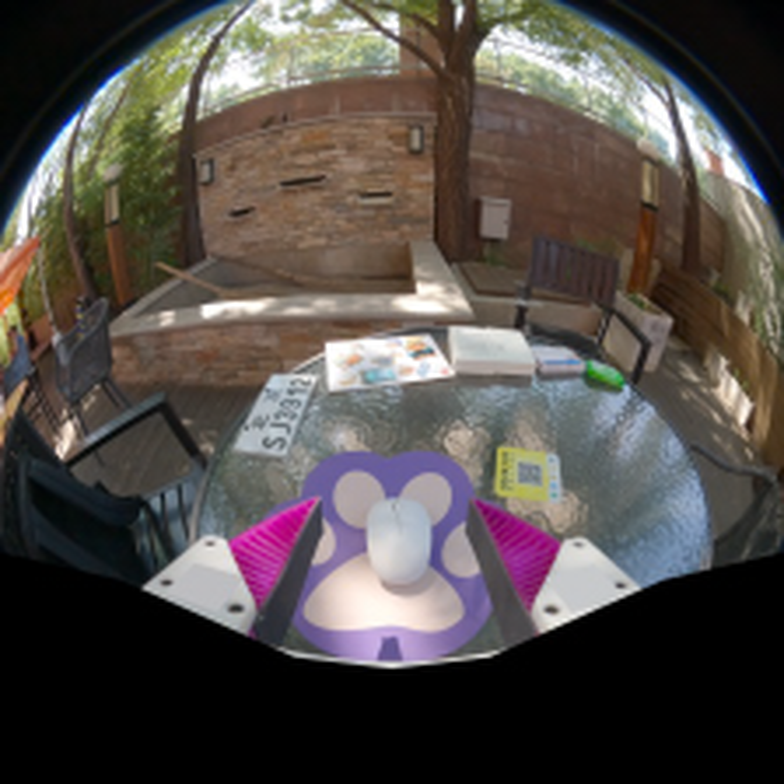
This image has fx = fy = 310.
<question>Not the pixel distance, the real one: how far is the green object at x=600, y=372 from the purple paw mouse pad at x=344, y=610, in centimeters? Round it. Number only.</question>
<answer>57</answer>
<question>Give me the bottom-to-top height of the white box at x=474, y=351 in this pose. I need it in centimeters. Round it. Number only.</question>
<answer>3</answer>
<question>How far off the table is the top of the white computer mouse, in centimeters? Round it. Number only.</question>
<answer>5</answer>
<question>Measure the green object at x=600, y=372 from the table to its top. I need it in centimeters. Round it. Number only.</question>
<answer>2</answer>
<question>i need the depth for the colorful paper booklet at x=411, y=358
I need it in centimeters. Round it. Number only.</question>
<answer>55</answer>
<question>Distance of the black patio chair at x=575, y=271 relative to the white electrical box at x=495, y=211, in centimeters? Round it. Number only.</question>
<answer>193</answer>
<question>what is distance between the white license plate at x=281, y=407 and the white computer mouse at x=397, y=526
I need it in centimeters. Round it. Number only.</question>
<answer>27</answer>
